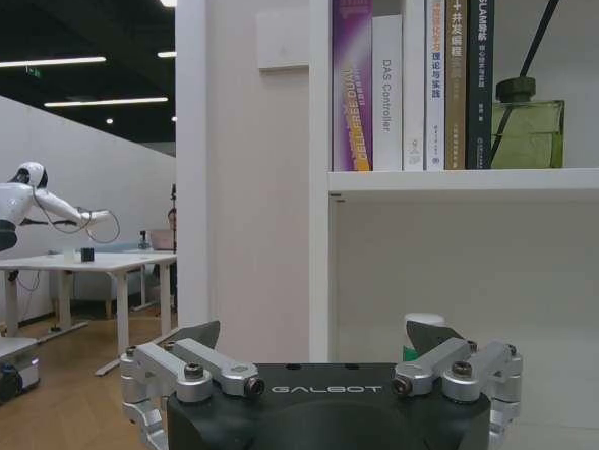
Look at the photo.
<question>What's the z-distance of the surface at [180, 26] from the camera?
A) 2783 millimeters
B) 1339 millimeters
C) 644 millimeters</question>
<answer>C) 644 millimeters</answer>
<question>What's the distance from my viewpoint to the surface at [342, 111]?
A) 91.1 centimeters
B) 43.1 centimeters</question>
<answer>B) 43.1 centimeters</answer>
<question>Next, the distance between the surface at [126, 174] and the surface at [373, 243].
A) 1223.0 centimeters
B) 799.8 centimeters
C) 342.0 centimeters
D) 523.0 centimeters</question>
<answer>D) 523.0 centimeters</answer>
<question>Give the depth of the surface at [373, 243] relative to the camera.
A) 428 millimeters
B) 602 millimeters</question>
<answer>B) 602 millimeters</answer>
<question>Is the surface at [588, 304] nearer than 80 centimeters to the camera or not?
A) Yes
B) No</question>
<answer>A) Yes</answer>
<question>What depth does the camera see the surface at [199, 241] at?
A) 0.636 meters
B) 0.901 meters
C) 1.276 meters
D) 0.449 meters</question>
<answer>A) 0.636 meters</answer>
